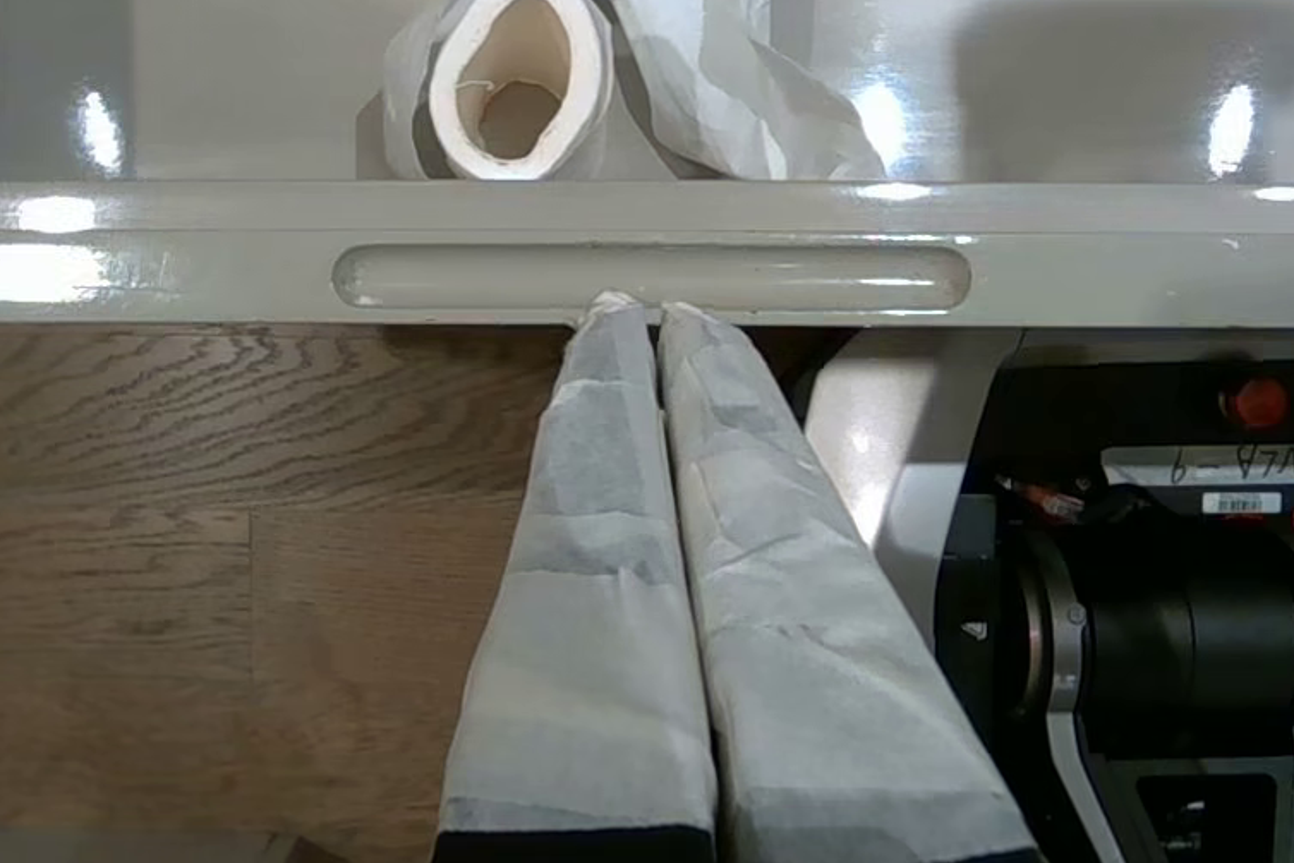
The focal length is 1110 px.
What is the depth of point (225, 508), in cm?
83.6
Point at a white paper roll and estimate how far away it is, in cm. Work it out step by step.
Position in the image: (522, 62)
Opposite edges: (431, 73), (611, 73)
Apparent size = 611 - 431 = 180 px
True size ≈ 5.3 cm
Distance from the camera = focal length · true size / apparent size = 1110 · 5.3 / 180 = 32.7 cm
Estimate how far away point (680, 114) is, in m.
0.397
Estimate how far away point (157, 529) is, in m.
0.837
